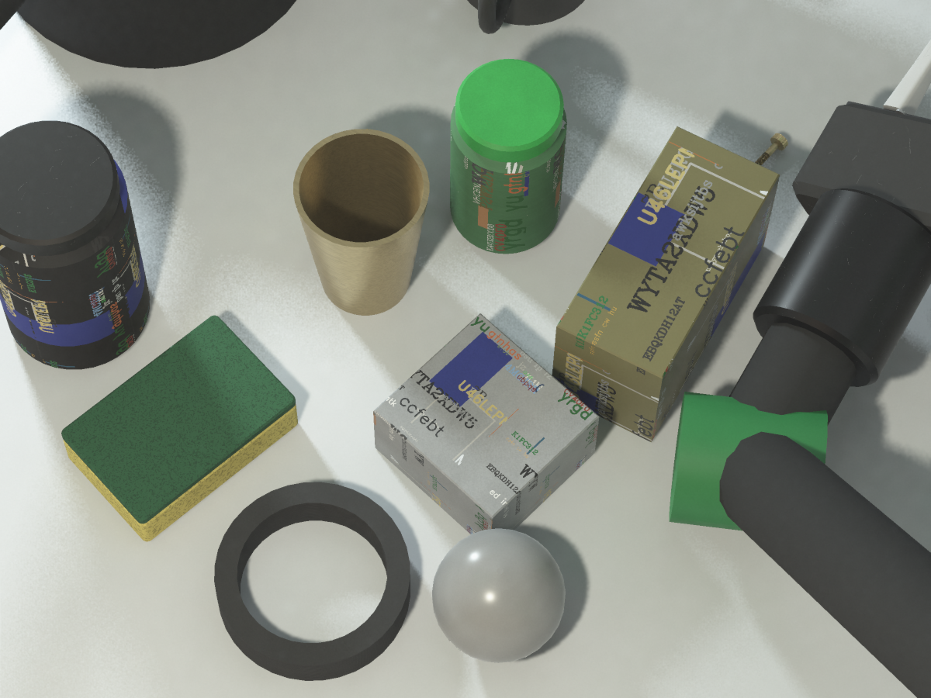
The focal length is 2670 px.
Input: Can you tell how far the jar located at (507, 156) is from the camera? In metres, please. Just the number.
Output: 1.36
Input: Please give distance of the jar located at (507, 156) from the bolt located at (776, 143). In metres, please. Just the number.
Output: 0.19
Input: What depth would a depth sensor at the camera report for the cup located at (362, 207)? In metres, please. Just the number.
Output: 1.43
